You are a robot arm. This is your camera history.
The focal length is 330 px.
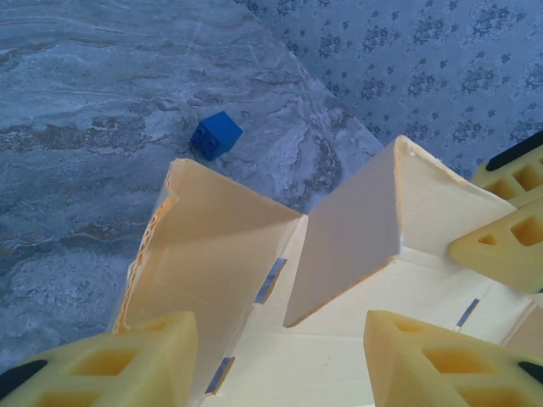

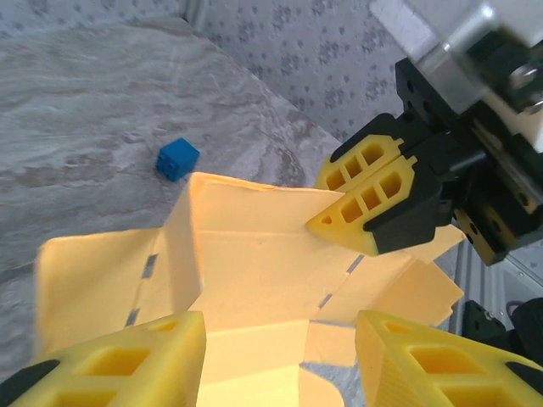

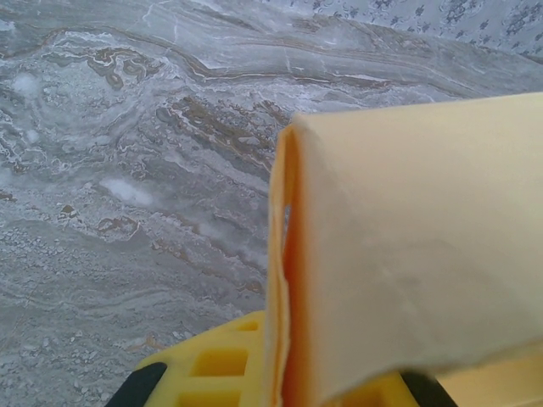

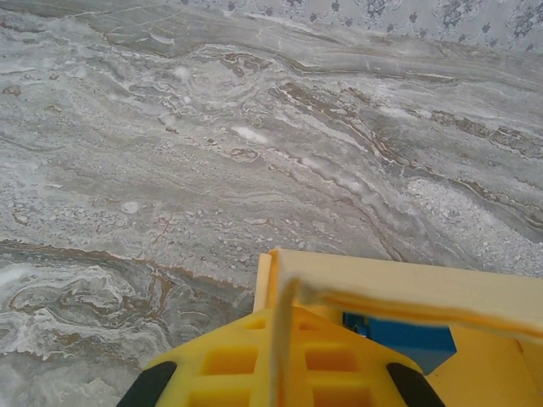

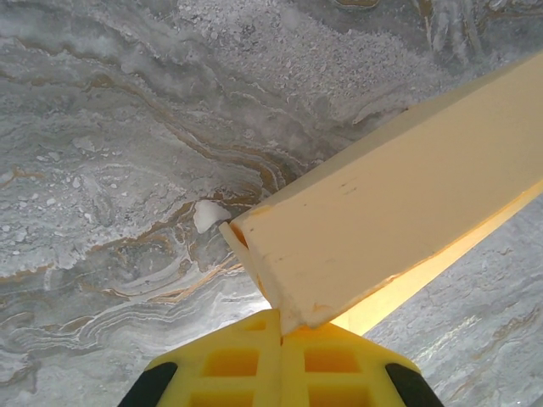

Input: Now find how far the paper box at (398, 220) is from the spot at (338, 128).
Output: About 0.133 m
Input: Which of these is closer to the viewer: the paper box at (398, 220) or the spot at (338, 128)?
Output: The paper box at (398, 220)
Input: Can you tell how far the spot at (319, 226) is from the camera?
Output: About 0.097 m
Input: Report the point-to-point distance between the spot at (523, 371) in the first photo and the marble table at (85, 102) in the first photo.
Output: About 0.363 m
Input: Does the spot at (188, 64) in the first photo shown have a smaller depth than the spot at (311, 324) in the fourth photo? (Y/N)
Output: N
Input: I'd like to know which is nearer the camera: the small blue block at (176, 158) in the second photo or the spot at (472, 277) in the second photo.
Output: The small blue block at (176, 158) in the second photo
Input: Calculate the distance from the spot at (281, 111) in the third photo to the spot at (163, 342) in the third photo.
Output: About 0.199 m
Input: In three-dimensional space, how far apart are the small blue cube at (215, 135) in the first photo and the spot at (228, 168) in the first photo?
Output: About 0.043 m
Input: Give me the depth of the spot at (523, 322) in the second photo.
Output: About 0.374 m
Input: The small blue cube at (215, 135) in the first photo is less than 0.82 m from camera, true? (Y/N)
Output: Y
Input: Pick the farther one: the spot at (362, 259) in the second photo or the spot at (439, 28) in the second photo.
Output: The spot at (362, 259) in the second photo
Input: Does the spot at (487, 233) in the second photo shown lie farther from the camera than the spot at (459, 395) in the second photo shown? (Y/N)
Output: Y
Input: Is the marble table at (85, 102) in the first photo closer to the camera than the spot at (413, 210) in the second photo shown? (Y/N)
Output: N
